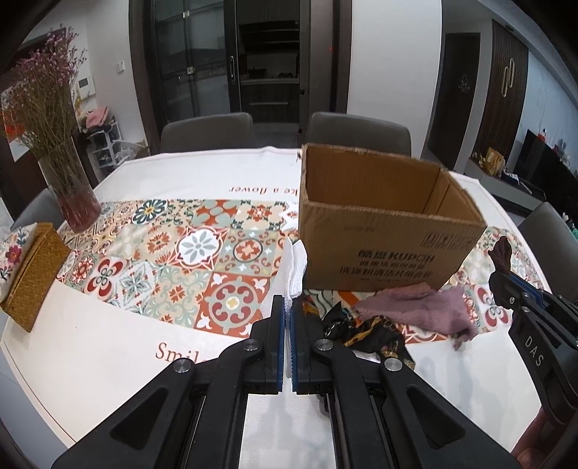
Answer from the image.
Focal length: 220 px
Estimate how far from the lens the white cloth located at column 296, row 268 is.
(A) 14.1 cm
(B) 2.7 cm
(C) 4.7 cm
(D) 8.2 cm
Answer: A
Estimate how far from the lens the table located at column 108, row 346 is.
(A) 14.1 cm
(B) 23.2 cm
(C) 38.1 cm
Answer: B
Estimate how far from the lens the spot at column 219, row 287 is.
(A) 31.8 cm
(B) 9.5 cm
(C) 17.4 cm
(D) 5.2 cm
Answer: A
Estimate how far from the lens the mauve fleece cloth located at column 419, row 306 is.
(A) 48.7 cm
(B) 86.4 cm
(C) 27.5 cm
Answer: C
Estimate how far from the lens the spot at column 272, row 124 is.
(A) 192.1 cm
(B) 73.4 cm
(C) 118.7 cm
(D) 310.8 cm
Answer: D
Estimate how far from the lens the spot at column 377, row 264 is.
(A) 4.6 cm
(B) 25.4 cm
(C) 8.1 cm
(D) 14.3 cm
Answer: B
